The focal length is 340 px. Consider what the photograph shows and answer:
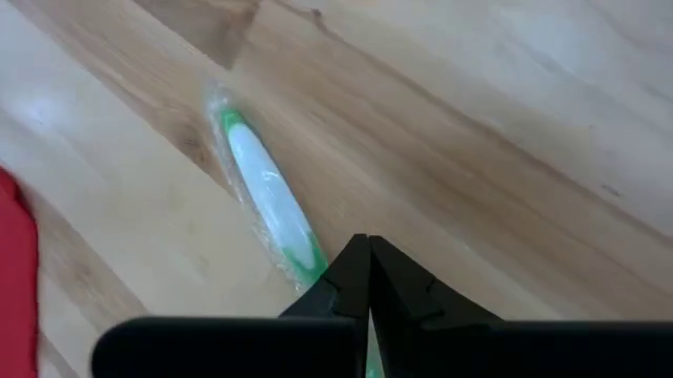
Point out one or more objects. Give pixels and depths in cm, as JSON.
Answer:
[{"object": "green toothbrush", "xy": [269, 205], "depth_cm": 13.6}]

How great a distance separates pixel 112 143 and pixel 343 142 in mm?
131

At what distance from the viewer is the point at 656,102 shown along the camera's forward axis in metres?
0.086

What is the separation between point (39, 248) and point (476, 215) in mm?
264

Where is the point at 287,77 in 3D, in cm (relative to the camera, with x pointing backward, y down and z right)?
(-12.9, -4.3, -1.8)

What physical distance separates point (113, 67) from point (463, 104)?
16.7cm

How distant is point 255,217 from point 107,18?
0.127 meters

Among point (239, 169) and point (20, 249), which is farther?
point (20, 249)

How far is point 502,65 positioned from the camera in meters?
0.099

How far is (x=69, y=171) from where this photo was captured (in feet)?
0.640

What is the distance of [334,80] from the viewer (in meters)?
0.122

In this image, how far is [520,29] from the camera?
96 millimetres

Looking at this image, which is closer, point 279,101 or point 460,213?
point 460,213

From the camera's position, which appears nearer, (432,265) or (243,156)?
(432,265)

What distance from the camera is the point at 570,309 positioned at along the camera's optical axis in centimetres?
10.0

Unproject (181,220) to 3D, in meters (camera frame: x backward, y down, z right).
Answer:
(-0.162, 0.014, -0.074)

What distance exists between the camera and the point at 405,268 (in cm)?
8.0

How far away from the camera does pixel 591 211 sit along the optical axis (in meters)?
0.095
